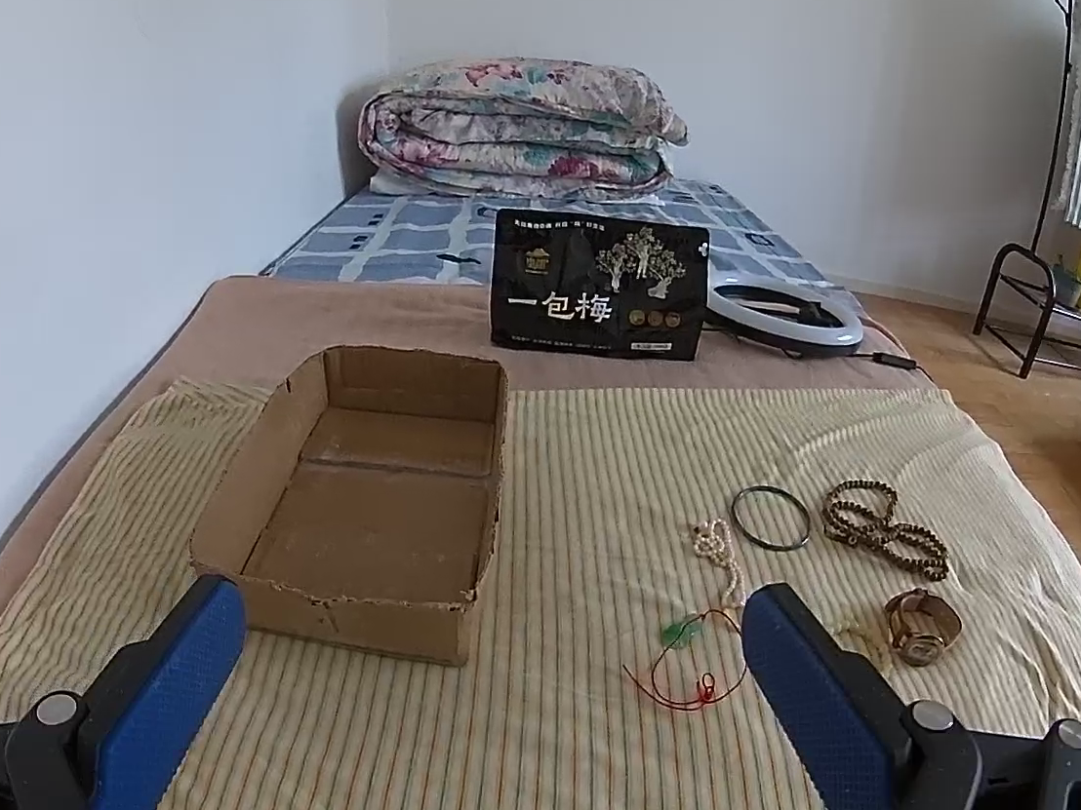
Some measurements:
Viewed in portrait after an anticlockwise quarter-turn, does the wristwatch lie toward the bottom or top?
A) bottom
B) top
B
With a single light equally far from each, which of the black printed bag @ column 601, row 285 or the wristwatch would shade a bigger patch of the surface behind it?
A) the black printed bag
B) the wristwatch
A
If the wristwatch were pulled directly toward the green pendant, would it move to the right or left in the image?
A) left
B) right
A
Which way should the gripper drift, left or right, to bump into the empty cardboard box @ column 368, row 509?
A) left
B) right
A
